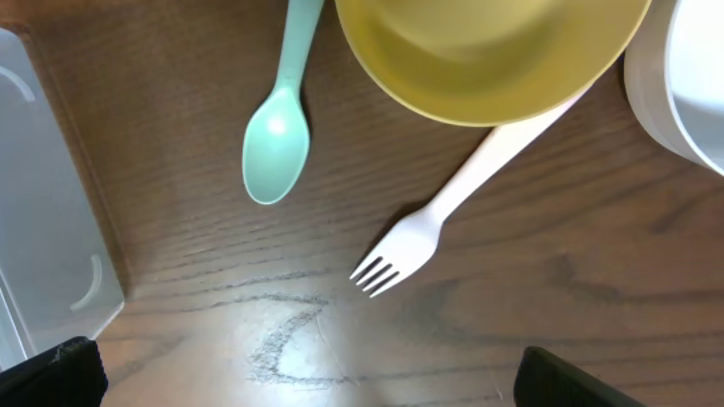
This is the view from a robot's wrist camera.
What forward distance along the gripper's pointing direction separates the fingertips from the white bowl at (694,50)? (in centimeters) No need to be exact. 14 centimeters more.
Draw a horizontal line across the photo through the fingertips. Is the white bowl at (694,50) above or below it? The white bowl at (694,50) appears above the fingertips in the photo.
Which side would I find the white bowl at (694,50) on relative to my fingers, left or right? Confirmed: right.
